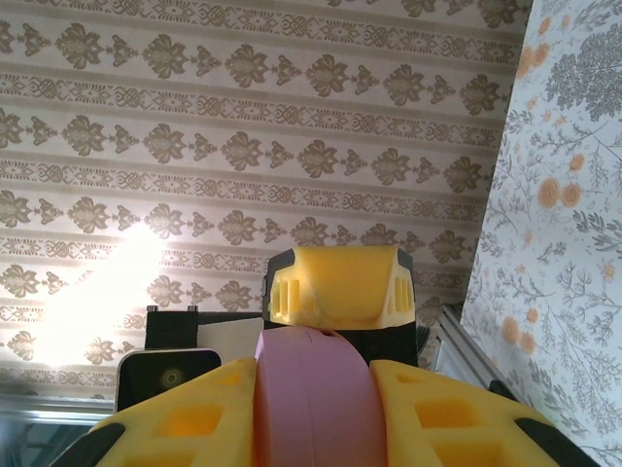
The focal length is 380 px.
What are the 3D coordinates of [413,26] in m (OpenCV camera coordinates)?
(0.167, -0.345, 0.630)

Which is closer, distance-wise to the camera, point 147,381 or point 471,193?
point 147,381

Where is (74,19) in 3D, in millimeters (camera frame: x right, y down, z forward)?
(-383, -341, 600)

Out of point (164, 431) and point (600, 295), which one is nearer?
point (164, 431)

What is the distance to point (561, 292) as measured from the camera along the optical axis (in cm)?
45.5

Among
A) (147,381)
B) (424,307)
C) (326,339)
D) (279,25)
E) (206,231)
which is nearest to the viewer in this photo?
(326,339)

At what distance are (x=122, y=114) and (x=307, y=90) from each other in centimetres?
31.9

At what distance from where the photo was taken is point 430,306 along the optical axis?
0.78 meters

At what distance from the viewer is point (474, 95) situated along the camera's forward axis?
0.67 metres

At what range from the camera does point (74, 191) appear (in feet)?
2.22

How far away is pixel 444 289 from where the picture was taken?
0.77m

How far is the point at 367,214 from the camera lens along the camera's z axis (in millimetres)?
718

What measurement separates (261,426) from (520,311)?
55.3 cm

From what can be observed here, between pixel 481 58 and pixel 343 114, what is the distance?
0.838ft

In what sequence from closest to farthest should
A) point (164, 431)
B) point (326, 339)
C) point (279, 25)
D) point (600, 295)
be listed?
point (164, 431), point (326, 339), point (600, 295), point (279, 25)

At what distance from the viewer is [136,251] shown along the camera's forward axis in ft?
2.35

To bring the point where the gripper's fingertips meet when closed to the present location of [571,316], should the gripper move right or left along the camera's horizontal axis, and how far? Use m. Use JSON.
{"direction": "right", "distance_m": 0.298}

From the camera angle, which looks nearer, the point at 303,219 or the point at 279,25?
the point at 279,25

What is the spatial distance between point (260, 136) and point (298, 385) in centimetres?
63.4

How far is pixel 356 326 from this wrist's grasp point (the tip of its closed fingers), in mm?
16

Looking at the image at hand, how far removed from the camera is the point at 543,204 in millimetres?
500

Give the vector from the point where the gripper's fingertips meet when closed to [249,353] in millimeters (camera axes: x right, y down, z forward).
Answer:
(-32, 21, 86)

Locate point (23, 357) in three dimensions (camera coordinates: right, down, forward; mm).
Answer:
(-591, 253, 764)

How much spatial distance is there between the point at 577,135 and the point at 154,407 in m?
0.54

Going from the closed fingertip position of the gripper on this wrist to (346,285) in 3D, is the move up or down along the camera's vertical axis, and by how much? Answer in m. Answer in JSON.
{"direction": "up", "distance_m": 0.021}

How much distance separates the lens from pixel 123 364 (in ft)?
0.49

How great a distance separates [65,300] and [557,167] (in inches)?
33.96
